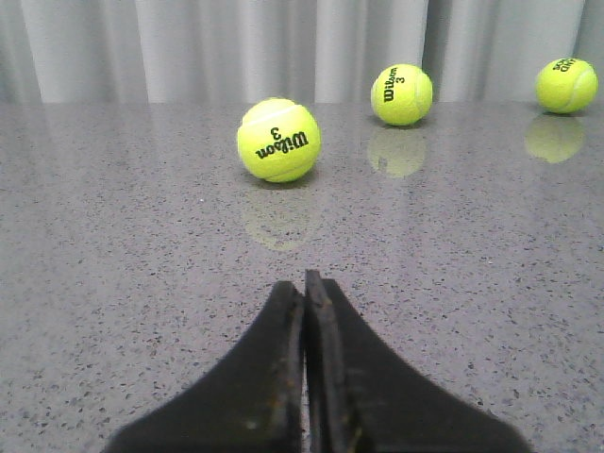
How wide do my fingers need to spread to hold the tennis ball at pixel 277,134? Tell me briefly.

66mm or so.

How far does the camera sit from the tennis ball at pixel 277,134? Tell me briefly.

350mm from the camera.

